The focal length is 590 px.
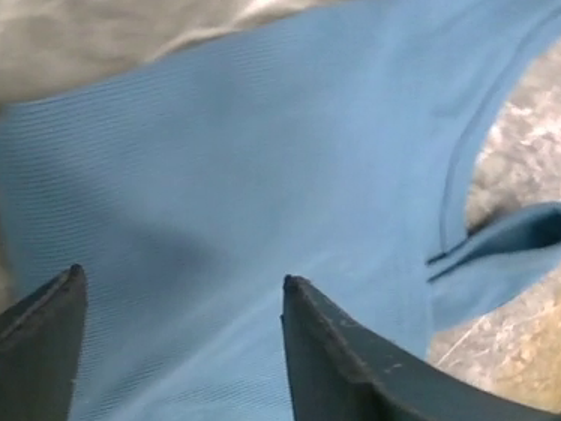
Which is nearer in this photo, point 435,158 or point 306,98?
point 306,98

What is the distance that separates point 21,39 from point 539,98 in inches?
11.29

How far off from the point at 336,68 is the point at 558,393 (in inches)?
18.63

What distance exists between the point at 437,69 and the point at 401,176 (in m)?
0.048

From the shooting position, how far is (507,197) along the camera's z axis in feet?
1.212

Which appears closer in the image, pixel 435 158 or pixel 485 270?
pixel 435 158

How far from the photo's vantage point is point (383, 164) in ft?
0.792

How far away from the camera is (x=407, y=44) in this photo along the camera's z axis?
0.237 meters

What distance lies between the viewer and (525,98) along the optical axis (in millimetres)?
339

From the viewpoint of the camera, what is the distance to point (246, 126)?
0.196m

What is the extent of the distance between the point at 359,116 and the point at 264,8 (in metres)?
0.052

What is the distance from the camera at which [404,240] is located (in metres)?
0.271

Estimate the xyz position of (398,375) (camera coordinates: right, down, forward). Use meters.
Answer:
(0.017, 0.024, 0.087)

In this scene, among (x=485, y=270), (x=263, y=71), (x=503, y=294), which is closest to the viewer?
(x=263, y=71)

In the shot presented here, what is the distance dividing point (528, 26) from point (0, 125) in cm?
25.1

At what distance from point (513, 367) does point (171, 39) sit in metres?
0.400

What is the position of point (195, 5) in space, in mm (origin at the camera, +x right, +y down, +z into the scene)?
(-28, -68, 194)

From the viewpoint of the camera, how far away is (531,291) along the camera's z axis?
1.453 feet

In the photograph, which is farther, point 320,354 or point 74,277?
point 74,277

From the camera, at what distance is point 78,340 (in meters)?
0.137

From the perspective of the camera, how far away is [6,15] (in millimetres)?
158

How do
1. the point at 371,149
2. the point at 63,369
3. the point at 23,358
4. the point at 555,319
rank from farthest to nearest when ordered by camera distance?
the point at 555,319 → the point at 371,149 → the point at 63,369 → the point at 23,358

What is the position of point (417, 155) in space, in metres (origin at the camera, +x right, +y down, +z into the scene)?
(0.059, -0.024, 0.265)
